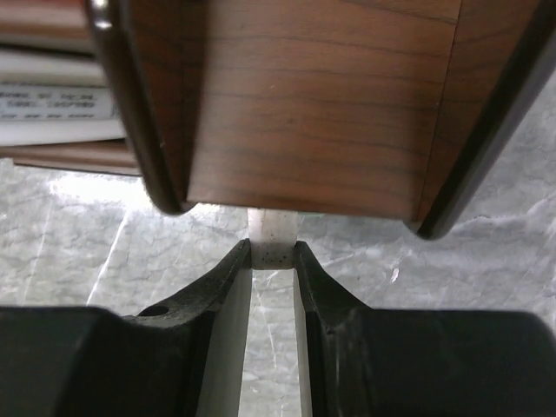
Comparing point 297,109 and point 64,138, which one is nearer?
point 297,109

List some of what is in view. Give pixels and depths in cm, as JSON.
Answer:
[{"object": "tiny speckled white eraser", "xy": [274, 235], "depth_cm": 13.9}]

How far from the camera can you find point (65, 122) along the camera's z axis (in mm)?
114

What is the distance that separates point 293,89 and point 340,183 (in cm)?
2.8

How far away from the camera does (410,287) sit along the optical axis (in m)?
0.20

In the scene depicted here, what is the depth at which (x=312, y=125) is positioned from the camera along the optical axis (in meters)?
0.09

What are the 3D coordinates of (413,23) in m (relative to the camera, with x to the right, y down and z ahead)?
(0.031, -0.044, 0.081)

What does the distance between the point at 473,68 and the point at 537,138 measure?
0.13m

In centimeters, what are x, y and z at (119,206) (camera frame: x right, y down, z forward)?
(-9.5, 0.0, 19.7)

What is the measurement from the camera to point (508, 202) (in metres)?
0.18

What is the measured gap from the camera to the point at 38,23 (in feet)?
0.23

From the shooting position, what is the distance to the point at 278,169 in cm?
9.4

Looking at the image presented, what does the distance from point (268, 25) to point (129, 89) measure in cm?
3.7

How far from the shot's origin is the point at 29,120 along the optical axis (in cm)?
10.8

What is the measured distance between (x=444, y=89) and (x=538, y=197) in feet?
0.45

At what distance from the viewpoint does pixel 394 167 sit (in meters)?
0.09

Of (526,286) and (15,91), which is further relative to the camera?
(526,286)

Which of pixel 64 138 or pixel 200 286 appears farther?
pixel 64 138
